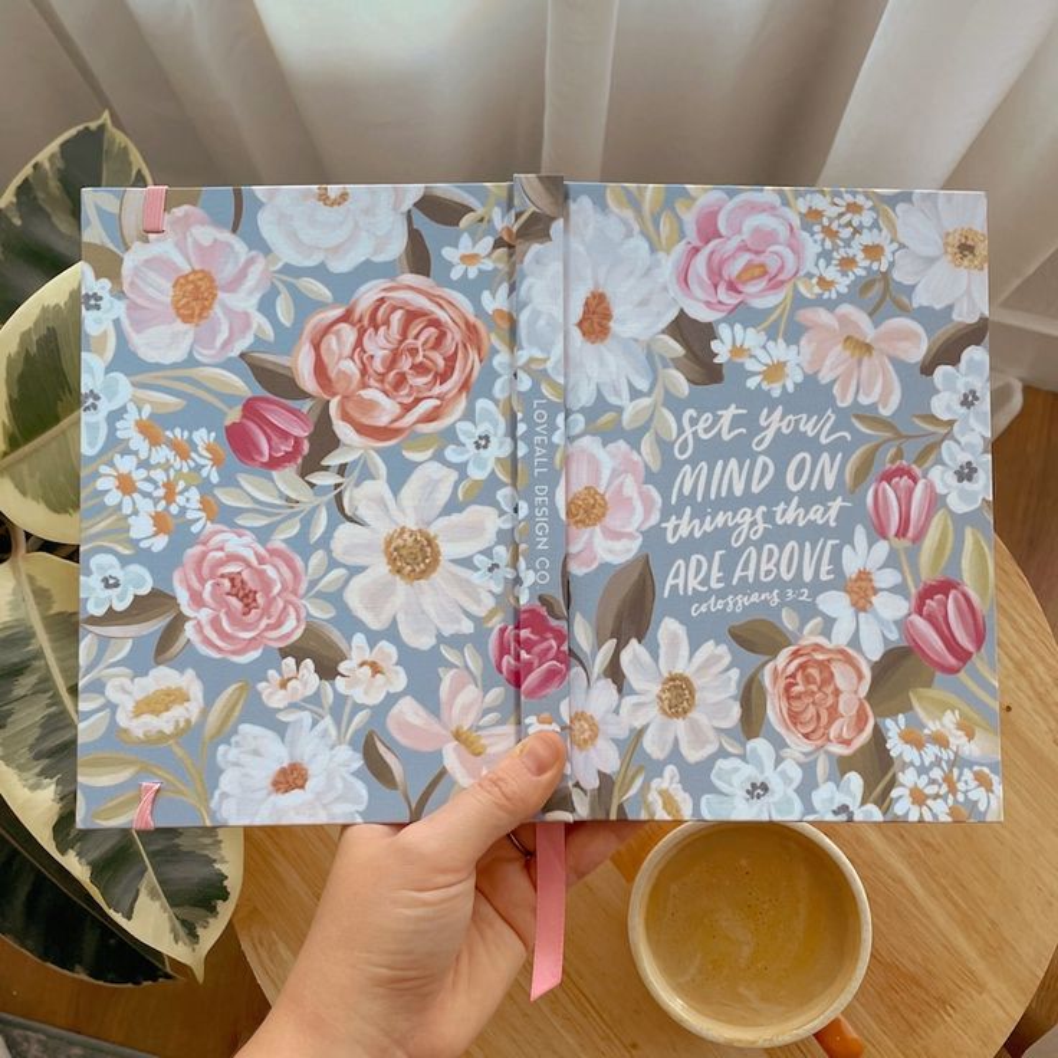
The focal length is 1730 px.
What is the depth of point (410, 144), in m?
0.707
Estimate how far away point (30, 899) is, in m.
0.719
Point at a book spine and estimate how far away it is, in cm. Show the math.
Pixel: (542, 434)
Edges: (538, 176), (542, 723)
Apparent span = √((542 − 538)² + (723 − 176)²) = 547 px
Actual span ≈ 17.7 cm
Distance = focal length × actual span ÷ apparent span = 1730 × 17.7 ÷ 547 = 56.0 cm
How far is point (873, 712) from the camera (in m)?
0.565
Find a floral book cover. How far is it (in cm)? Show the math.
Pixel: (539, 500)
Edges: (86, 500), (985, 500)
Apparent span = 985 − 86 = 899 px
Actual span ≈ 29.3 cm
Distance = focal length × actual span ÷ apparent span = 1730 × 29.3 ÷ 899 = 56.4 cm
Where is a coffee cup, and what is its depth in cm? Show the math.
Pixel: (752, 935)
Edges: (646, 860), (861, 1044)
Apparent span = √((861 − 646)² + (1044 − 860)²) = 283 px
Actual span ≈ 10.5 cm
Distance = focal length × actual span ÷ apparent span = 1730 × 10.5 ÷ 283 = 64.2 cm
